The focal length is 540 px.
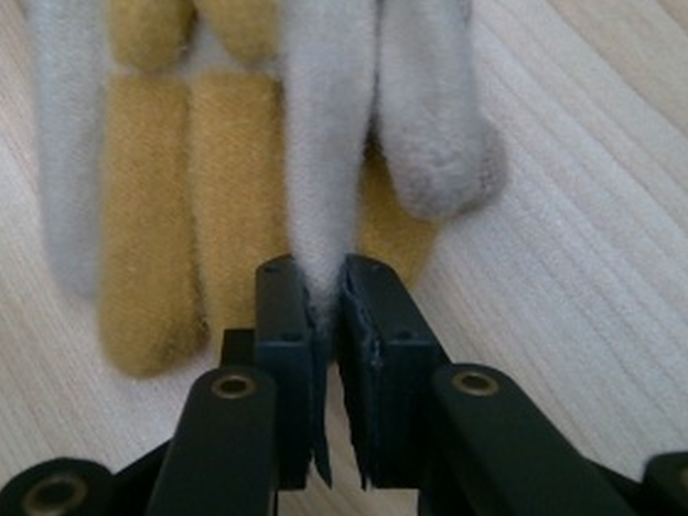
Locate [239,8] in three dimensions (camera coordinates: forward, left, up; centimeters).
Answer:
(10.2, 2.0, 4.8)

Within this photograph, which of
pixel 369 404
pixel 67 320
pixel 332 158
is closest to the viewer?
pixel 369 404

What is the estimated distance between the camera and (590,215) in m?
0.131

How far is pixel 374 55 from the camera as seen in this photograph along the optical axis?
10.9 cm

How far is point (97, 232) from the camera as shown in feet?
0.370

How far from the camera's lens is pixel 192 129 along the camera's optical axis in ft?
0.358

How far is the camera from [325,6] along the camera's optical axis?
0.342 feet

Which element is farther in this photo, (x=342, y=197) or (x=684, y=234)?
(x=684, y=234)

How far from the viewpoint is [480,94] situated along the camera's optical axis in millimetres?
134

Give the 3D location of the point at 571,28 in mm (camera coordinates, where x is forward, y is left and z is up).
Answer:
(137, -54, 56)

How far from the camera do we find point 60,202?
0.113 m

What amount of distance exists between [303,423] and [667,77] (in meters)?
0.122

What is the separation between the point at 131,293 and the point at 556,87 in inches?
4.32

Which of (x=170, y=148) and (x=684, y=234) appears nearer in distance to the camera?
(x=170, y=148)

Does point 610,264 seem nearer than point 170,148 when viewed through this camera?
No

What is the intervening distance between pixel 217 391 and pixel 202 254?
50 mm

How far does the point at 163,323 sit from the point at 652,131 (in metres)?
0.120

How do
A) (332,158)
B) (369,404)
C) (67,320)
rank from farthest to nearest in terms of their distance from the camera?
(67,320), (332,158), (369,404)

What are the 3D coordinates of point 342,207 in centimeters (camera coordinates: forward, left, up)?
(9.2, 0.1, 0.9)

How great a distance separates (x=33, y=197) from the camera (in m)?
0.125

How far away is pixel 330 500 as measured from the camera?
118mm

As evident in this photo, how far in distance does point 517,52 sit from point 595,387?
0.263 ft

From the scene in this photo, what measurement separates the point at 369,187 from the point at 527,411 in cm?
6.2
